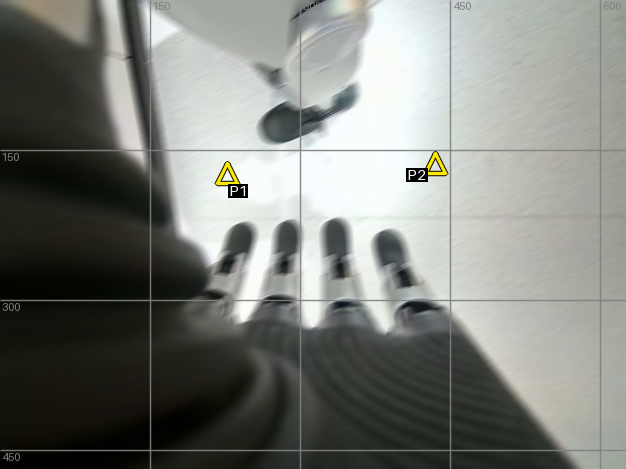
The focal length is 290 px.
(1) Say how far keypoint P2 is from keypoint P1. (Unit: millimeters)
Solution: 390 mm
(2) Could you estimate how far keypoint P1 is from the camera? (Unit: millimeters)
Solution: 571 mm
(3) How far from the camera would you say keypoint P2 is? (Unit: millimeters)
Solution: 527 mm
